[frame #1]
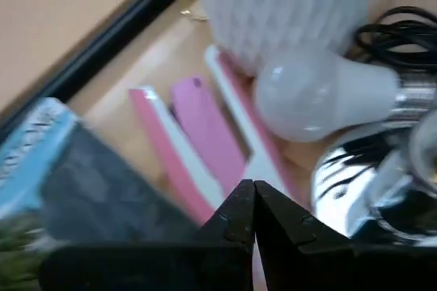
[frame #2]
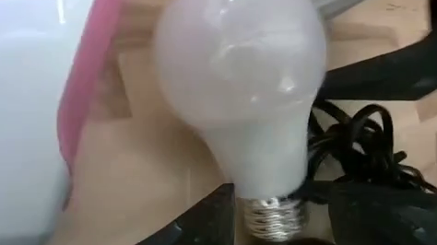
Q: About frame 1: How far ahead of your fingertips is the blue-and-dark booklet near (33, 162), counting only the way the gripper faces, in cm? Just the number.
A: 10.5
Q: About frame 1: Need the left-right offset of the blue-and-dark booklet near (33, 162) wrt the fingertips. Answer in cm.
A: left: 17.0
